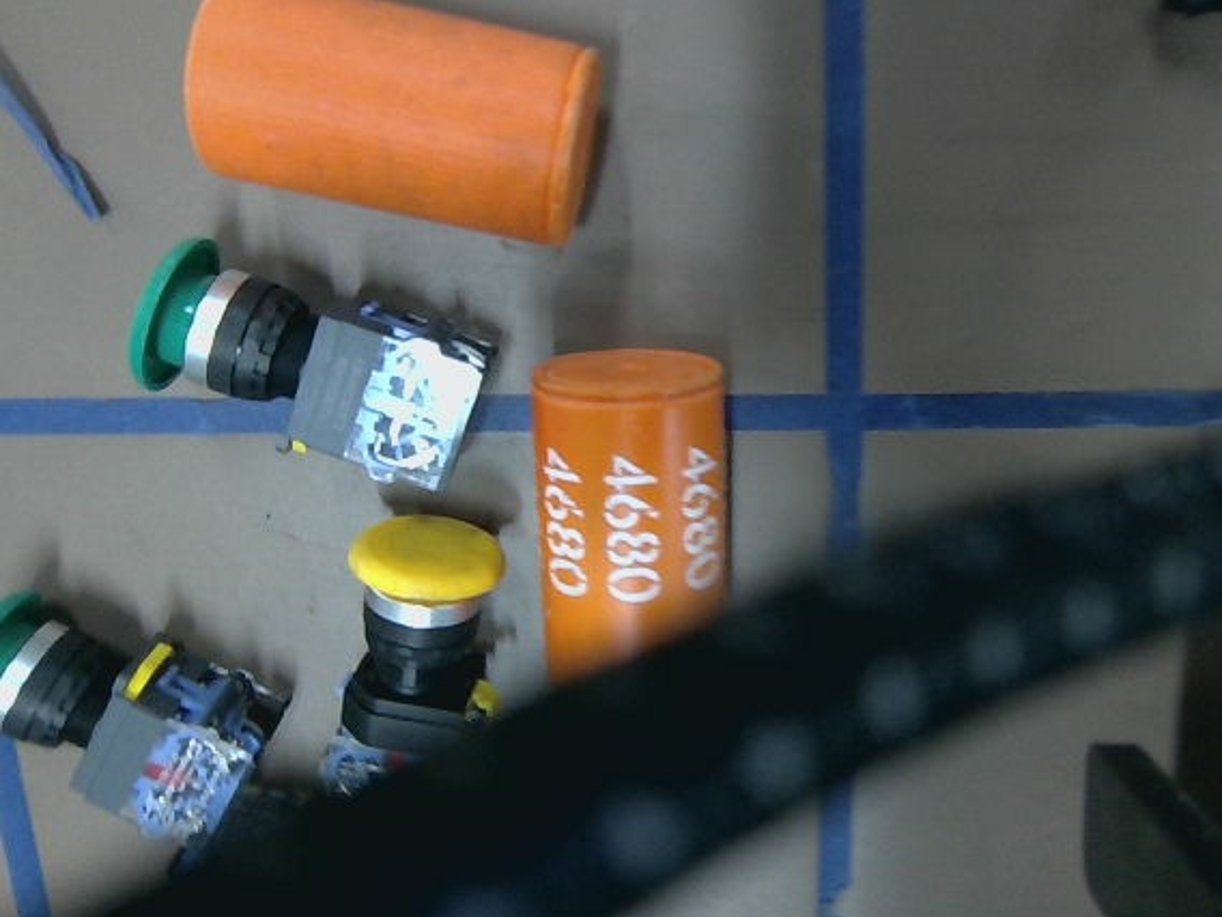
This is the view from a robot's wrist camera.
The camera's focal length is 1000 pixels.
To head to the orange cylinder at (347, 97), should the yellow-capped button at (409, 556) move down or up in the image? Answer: up
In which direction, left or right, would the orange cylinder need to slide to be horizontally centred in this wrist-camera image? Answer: right
